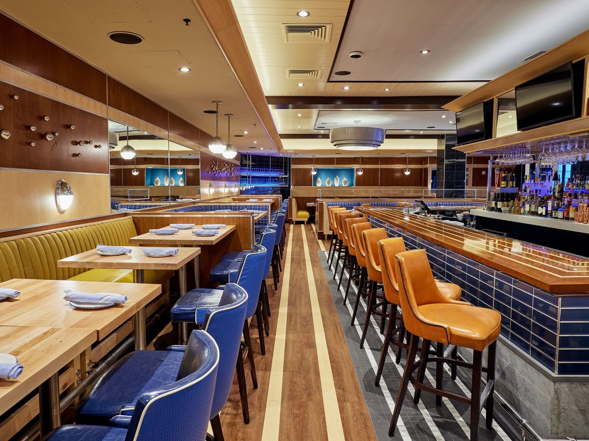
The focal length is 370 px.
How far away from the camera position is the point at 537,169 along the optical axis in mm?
5593

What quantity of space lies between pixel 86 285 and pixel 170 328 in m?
1.87

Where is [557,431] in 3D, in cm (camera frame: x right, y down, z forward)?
(128, 103, 179)

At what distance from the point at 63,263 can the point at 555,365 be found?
3008 mm

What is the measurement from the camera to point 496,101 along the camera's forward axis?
4971 mm

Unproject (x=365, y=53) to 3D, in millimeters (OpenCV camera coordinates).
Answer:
(934, -2208, 4847)

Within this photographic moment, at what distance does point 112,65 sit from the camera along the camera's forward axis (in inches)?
161

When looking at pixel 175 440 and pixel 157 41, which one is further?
pixel 157 41

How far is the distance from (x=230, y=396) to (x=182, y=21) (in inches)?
113

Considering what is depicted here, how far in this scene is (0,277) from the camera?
107 inches

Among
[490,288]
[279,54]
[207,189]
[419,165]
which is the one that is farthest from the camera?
[419,165]

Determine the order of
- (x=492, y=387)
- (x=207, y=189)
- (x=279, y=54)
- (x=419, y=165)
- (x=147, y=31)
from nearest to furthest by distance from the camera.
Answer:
(x=492, y=387), (x=147, y=31), (x=279, y=54), (x=207, y=189), (x=419, y=165)

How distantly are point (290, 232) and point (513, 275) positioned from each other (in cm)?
960

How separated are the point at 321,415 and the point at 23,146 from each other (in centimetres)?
324

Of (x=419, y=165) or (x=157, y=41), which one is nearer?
(x=157, y=41)

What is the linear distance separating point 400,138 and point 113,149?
32.5ft

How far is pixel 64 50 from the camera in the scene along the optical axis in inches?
143

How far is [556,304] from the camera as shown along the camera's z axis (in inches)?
69.7

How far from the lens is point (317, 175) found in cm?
1570

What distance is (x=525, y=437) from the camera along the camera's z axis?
6.33 feet

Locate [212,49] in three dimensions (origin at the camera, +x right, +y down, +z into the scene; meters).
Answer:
(-0.80, -1.65, 3.52)

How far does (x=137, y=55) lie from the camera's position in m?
3.73

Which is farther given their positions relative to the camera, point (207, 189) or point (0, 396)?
point (207, 189)
